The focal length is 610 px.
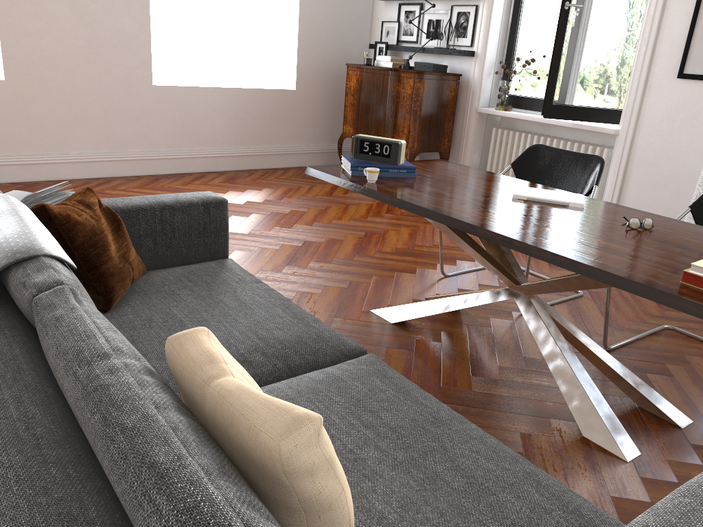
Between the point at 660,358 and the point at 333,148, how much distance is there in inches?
201

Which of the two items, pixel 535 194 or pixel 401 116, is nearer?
pixel 535 194

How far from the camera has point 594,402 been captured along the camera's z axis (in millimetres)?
2420

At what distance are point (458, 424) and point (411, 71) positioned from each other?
15.8 feet

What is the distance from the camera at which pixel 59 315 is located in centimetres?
130

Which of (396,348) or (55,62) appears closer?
(396,348)

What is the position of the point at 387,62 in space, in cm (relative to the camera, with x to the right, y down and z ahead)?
(38, -226, 642)

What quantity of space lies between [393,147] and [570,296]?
61.4 inches

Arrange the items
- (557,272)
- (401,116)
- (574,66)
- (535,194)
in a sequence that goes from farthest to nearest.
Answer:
(401,116) > (574,66) > (557,272) > (535,194)

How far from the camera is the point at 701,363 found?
3079 mm

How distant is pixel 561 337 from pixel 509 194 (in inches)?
29.3

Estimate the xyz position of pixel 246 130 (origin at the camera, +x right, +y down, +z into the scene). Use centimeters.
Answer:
(-115, -161, 669)

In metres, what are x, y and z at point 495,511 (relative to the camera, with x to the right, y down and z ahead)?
(0.33, 0.53, 1.38)

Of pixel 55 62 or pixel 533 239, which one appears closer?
pixel 533 239

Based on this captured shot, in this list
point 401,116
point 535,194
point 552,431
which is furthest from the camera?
point 401,116

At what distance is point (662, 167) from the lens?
4.75 meters

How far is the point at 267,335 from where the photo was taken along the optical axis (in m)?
2.12

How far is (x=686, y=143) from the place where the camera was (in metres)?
4.58

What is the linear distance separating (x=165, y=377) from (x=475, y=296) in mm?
1632

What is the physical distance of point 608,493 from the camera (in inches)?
81.8

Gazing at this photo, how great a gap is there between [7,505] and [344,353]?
128 centimetres

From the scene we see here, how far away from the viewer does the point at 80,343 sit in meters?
1.18

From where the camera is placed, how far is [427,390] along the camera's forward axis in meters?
2.63
